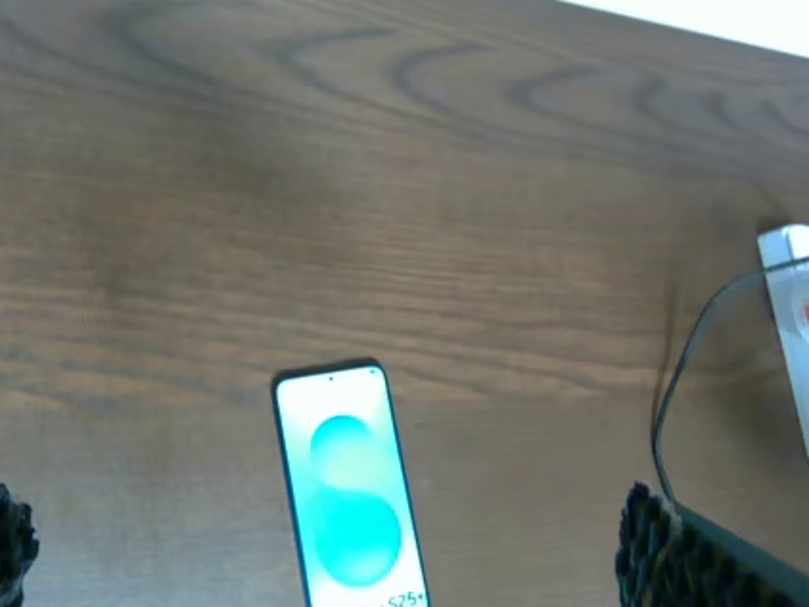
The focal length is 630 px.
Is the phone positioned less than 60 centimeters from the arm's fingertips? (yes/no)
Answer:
Yes.
